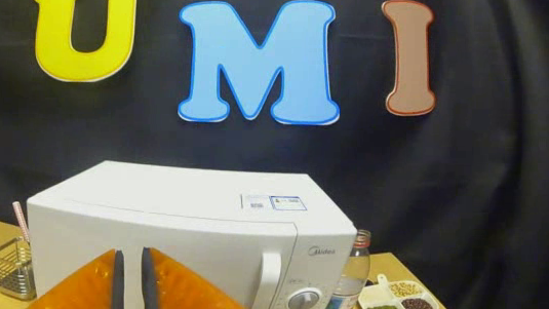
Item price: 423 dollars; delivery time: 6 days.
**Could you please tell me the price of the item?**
423 dollars

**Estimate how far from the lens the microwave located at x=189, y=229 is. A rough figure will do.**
about 355 mm

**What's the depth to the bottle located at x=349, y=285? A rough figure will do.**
about 421 mm

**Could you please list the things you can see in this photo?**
There is a white microwave, a bottle, a divided tray of small items, a wire basket, colourful letters on a dark cloth, and two orange gripper fingers.

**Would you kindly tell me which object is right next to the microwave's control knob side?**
A bottle

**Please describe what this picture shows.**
A gripper with orange fingers faces a white microwave on a table, with colourful letters on a black cloth backdrop behind it.

